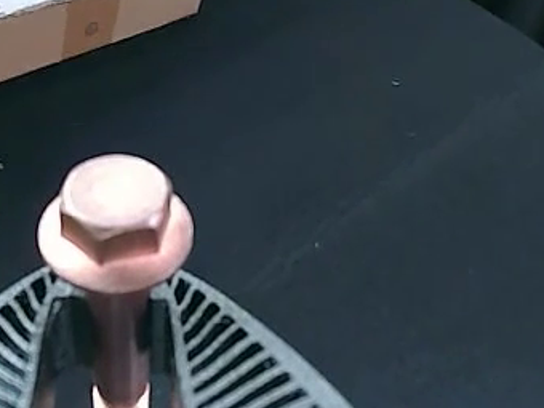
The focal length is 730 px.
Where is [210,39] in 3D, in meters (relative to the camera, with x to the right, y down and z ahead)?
(-0.046, -0.125, 0.544)

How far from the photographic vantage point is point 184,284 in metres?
0.119

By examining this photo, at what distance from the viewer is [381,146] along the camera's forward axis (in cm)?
52.2

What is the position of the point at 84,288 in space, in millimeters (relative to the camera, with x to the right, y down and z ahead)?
(-29, 13, 111)

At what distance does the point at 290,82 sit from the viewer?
21.21 inches

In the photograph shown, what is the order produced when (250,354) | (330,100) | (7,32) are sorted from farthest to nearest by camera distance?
(330,100) → (7,32) → (250,354)

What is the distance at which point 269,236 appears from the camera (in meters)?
0.433

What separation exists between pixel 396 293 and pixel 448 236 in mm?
69

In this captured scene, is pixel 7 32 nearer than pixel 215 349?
No

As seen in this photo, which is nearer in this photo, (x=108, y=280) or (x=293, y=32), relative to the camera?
(x=108, y=280)

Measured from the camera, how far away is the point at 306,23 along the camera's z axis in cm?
59.7

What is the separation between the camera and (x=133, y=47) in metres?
0.510

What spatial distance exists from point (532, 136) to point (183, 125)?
10.98 inches

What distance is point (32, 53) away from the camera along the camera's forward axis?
1.467ft

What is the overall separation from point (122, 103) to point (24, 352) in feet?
1.261

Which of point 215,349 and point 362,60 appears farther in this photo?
point 362,60

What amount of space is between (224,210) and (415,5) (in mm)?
334

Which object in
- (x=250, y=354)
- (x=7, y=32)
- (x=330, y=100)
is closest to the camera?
(x=250, y=354)

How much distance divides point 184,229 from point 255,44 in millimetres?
457

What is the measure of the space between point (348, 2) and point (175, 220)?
55.7 cm

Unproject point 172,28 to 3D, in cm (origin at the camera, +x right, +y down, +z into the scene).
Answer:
(-7.5, -13.3, 53.9)

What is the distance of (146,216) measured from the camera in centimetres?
10.9

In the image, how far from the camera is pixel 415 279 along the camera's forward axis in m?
0.446
